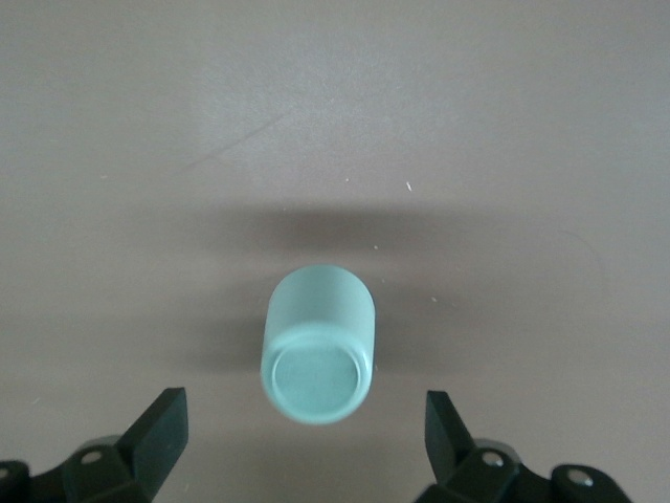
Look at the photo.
- Vertical offset of the pale mint green cup w.r.t. gripper axis, tool frame. Measure in cm.
= up 2.1
- Along the approach direction, how far must the gripper still advance to reach the pale mint green cup in cm?
= 3.8
